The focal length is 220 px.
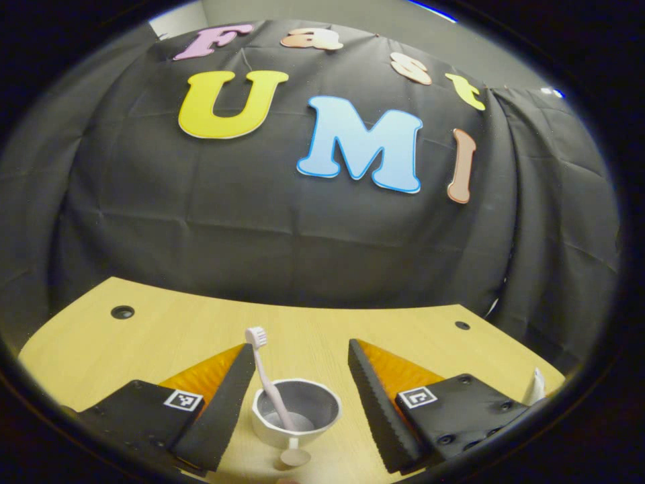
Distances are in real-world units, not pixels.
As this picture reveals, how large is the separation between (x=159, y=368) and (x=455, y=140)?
1080 mm

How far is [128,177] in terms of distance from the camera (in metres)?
0.421

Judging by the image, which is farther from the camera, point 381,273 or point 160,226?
point 381,273

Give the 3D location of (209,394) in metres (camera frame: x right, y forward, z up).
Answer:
(-0.047, 0.062, -0.077)

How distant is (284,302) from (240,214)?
307mm

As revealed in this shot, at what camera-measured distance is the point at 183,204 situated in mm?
481

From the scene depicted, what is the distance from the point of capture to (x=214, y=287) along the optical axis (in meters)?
0.537

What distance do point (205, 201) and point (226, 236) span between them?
124 millimetres

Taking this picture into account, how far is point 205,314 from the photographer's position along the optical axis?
1.257ft

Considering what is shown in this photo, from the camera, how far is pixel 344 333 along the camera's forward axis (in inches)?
16.79

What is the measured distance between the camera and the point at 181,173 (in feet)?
1.525

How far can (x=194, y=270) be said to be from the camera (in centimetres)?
51.6

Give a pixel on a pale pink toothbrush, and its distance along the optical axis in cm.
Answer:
(276, 400), 14.2 cm

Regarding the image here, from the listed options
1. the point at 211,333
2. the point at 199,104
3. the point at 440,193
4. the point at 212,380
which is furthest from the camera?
the point at 440,193

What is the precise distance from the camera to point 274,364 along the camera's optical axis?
292 mm

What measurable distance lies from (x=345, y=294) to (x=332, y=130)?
0.540m

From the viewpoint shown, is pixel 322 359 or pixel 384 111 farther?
pixel 384 111

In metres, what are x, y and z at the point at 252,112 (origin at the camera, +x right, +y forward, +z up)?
(-0.181, 0.479, 0.417)
